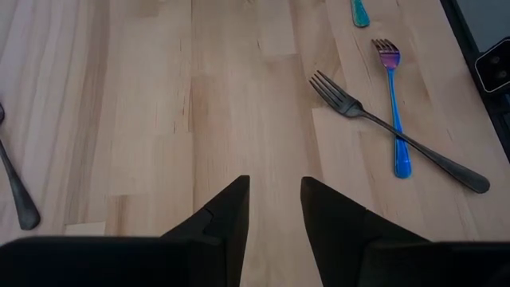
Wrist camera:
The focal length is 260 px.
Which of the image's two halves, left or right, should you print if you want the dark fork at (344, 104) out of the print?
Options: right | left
left
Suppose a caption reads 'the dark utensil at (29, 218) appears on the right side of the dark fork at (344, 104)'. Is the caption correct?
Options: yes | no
no
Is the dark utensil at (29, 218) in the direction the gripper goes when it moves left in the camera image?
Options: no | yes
yes
